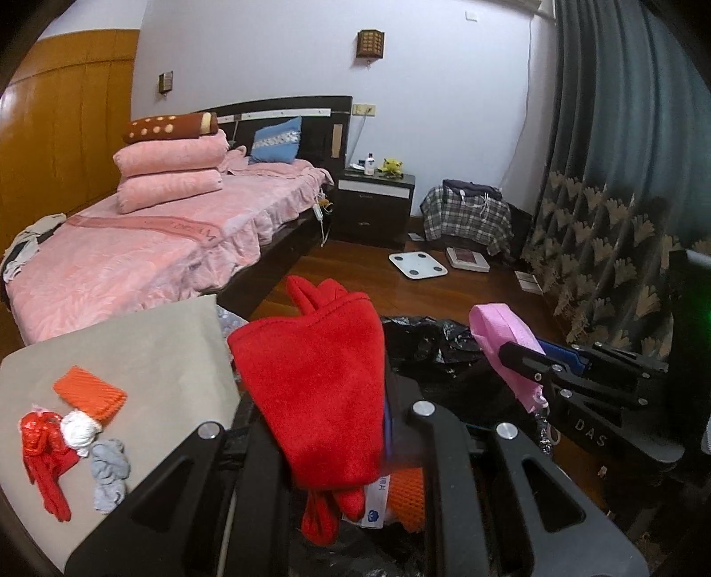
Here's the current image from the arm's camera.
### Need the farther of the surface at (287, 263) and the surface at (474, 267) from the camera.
the surface at (474, 267)

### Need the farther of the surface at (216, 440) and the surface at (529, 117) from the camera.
the surface at (529, 117)

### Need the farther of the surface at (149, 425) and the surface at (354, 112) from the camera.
the surface at (354, 112)

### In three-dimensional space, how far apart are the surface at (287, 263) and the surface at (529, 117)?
~1.98 metres

